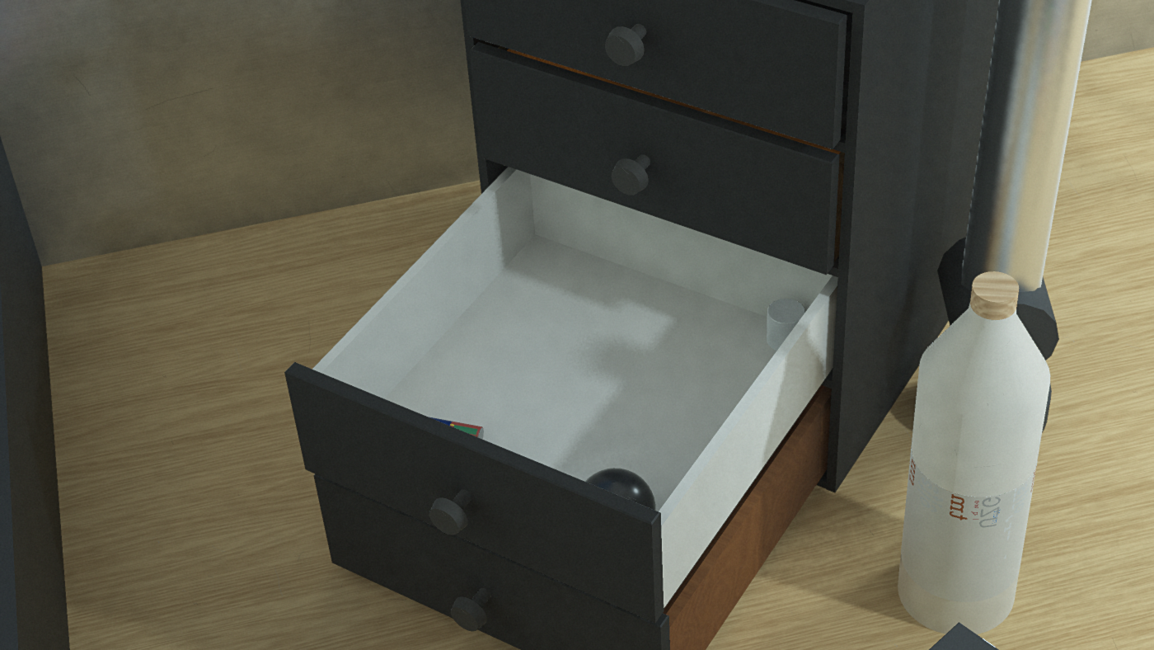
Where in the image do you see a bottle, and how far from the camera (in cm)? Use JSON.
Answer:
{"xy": [973, 463], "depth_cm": 131.5}

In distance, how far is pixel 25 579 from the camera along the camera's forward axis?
1.333 metres

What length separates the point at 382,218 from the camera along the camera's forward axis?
1.834m

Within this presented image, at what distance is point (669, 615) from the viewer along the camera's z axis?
53.23 inches

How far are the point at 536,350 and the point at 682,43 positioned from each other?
0.990 feet

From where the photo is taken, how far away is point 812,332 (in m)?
1.409

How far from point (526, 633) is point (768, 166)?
1.267 feet

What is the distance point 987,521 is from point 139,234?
864 mm

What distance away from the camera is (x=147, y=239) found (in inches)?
71.53

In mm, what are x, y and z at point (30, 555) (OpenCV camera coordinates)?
(-391, 165, 1380)

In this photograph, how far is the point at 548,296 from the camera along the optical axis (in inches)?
61.18

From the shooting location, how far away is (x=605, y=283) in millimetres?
1562

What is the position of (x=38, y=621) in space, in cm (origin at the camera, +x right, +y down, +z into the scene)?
(-37.7, 20.8, 135.2)

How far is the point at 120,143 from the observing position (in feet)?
5.706

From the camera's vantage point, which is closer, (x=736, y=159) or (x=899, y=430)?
(x=736, y=159)

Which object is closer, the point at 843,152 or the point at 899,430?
the point at 843,152

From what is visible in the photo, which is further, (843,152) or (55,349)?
(55,349)

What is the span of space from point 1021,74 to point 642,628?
1.529ft
